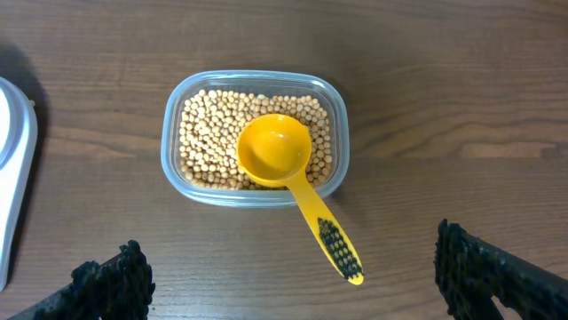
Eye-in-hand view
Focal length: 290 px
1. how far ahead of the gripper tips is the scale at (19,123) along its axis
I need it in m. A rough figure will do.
0.20
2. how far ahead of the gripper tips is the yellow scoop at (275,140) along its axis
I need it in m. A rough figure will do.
0.18
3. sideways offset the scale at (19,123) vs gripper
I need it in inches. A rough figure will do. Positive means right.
-10
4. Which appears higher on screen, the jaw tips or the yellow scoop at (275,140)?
The yellow scoop at (275,140)
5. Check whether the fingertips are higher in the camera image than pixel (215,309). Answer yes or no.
Yes
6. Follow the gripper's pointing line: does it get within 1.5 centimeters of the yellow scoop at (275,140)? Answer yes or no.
No
